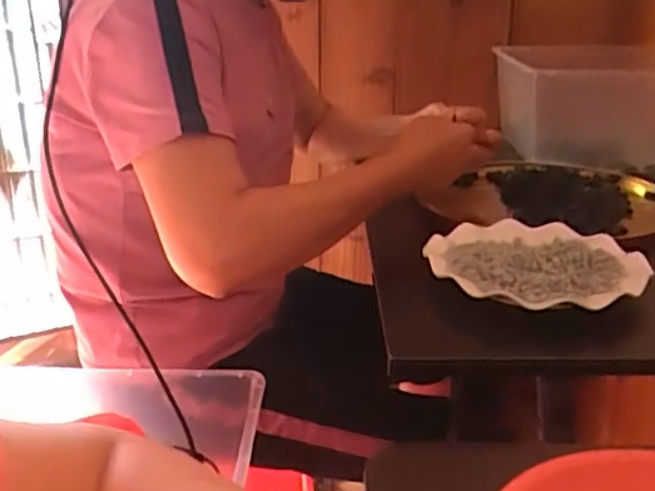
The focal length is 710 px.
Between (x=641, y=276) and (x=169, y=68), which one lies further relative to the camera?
(x=169, y=68)

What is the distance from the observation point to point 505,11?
142.2 centimetres

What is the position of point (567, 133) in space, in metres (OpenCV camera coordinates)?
(0.357, -0.167, 1.060)

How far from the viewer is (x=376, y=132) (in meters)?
1.082

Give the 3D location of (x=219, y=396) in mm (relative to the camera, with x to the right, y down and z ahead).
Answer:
(-124, 173, 806)

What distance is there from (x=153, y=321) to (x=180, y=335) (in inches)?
1.43

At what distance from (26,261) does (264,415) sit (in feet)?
3.542

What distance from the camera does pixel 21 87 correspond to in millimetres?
1537

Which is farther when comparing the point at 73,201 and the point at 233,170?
the point at 73,201

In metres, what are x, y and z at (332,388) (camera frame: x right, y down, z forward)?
(0.007, 0.205, 1.012)

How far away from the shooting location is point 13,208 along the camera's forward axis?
1.616 metres

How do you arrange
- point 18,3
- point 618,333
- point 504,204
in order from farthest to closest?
point 18,3
point 504,204
point 618,333

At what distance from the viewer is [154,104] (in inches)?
25.65

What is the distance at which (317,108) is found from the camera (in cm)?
106.0

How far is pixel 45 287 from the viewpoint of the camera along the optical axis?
1.702 m

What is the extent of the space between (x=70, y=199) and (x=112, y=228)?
0.057 m

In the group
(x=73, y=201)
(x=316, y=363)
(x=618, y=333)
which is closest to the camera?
(x=618, y=333)

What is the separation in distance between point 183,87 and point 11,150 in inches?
43.57

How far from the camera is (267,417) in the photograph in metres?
0.814

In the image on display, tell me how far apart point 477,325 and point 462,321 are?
0.013m

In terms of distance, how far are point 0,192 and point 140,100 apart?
3.598 feet

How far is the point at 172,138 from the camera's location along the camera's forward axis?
63.6 cm

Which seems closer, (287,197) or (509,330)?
(509,330)
